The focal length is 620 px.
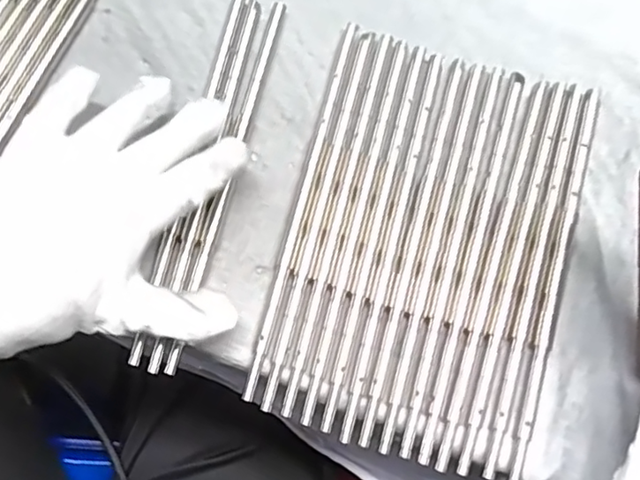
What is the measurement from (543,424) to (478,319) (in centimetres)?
5.9

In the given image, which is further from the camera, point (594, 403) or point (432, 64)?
point (432, 64)

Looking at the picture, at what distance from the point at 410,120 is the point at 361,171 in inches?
1.58

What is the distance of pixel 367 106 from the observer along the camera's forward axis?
1.141 ft

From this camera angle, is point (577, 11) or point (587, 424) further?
point (577, 11)

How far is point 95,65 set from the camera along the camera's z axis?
1.087 feet

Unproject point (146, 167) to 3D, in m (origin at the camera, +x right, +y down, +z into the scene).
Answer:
(-0.083, -0.035, 0.286)

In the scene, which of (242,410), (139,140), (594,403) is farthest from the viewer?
(242,410)

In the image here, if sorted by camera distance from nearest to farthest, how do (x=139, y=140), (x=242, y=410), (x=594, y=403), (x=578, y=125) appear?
(x=139, y=140) < (x=594, y=403) < (x=578, y=125) < (x=242, y=410)

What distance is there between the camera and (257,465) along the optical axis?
44.1cm

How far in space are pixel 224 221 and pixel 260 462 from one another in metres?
0.208

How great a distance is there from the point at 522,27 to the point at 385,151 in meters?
0.111

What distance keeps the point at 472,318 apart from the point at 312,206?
0.098 m

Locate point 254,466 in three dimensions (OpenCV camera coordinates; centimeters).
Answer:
(-4.8, 16.5, 44.1)

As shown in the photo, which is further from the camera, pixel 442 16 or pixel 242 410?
pixel 242 410

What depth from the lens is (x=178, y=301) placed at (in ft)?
0.933

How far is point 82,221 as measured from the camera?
267 millimetres

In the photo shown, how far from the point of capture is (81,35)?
1.109 ft

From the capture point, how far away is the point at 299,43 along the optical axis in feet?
1.170

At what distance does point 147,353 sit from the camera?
0.297m

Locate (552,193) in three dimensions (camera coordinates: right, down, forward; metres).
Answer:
(0.118, -0.023, 0.349)

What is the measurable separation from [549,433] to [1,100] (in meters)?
0.331

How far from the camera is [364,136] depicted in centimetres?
34.3
